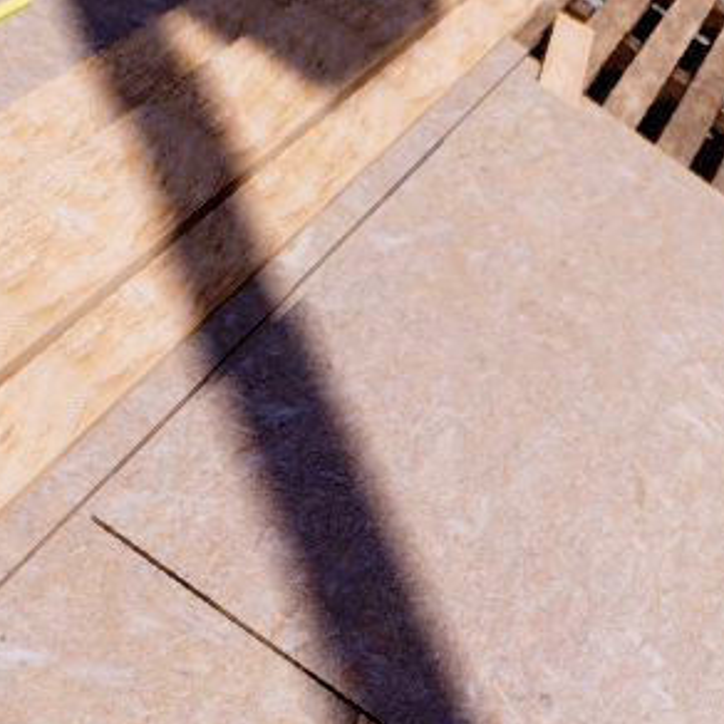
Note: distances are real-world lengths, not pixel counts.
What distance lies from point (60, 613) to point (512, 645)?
85 cm

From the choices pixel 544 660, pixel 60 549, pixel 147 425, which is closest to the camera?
pixel 60 549

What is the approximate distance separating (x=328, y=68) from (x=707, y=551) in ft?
5.18

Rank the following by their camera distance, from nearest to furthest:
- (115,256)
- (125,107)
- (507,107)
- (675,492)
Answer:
(115,256)
(675,492)
(125,107)
(507,107)

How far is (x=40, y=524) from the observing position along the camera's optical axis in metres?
1.40

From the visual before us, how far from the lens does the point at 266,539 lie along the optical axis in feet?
4.81

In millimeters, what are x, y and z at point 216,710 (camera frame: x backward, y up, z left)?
(-1295, -613, 256)

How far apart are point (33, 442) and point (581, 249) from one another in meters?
1.54

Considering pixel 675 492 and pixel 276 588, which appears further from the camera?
pixel 675 492

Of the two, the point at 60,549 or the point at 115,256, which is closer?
the point at 60,549

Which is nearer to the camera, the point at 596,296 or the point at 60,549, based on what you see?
the point at 60,549

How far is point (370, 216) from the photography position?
7.18 feet

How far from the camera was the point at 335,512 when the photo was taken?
5.09 feet

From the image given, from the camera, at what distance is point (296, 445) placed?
1.62m

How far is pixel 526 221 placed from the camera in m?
2.30

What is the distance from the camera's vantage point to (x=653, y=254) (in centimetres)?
240

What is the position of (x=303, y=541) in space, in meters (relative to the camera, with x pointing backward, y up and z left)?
(-1.49, -0.35, 0.11)

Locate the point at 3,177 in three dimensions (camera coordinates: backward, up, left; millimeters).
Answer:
(-1823, 376, 776)

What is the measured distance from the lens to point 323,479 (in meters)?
1.59

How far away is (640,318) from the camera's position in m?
2.22

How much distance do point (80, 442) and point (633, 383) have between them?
4.41 ft

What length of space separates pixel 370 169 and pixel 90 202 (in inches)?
32.0

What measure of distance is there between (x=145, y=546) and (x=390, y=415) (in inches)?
24.2
